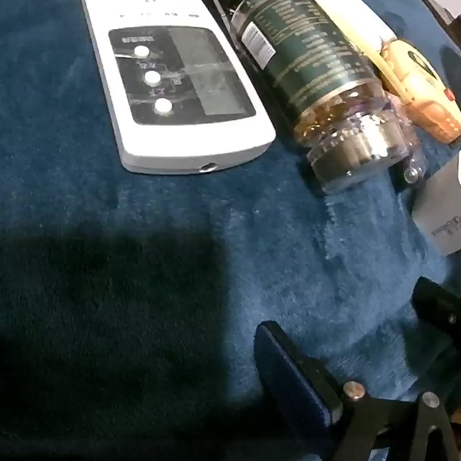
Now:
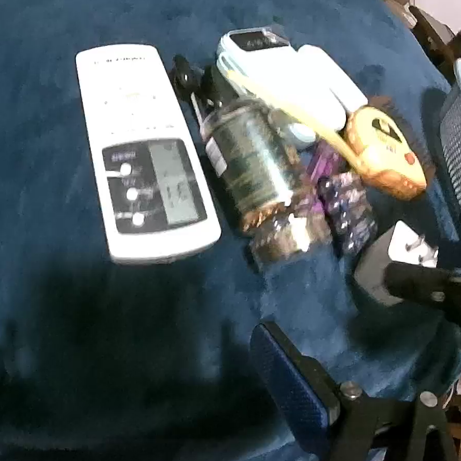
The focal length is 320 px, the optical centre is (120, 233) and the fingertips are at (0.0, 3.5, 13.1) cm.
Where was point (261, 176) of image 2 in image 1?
[322, 58]
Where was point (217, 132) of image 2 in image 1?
[256, 15]
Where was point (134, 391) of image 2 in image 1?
[156, 367]
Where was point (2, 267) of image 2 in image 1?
out of view
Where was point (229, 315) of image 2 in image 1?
[289, 252]
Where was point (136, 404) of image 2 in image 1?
[160, 385]
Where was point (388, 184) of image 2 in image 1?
[432, 119]
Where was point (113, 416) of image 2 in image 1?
[126, 406]
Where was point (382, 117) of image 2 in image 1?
[415, 52]
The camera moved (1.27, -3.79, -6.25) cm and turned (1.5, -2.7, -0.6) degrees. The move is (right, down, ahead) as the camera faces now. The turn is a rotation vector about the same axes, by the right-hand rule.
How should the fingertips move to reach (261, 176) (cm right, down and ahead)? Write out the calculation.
Same point in image 1: (322, 58)
Lens distortion: too large to triangulate
Depth ≈ 16.1 cm
Right of the camera ≈ 7.7 cm
Down from the camera ≈ -3.1 cm
Offset = (right, down, depth) - fingertips = (7.7, -3.1, 16.1) - (0.0, 3.5, 13.1) = (7.7, -6.6, 3.0) cm
Between the fingers? no
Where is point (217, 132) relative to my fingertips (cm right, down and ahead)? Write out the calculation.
Same point in image 1: (256, 15)
Lens distortion: too large to triangulate
Depth ≈ 17.7 cm
Right of the camera ≈ 5.7 cm
Down from the camera ≈ -6.0 cm
Offset = (right, down, depth) - fingertips = (5.7, -6.0, 17.7) - (0.0, 3.5, 13.1) = (5.7, -9.5, 4.6) cm
Between the fingers? no
